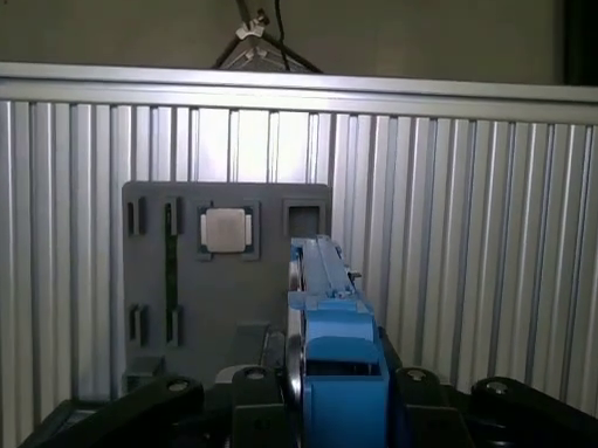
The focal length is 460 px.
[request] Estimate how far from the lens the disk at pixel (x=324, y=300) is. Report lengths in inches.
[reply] 5.6 inches
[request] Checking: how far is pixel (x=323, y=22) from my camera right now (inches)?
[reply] 47.6 inches
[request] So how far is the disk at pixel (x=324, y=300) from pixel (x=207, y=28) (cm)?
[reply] 123.2 centimetres
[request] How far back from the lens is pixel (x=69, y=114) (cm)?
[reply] 44.8 centimetres
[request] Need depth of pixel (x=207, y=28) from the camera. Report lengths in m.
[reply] 1.217 metres
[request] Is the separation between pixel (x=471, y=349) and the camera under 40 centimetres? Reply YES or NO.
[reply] NO
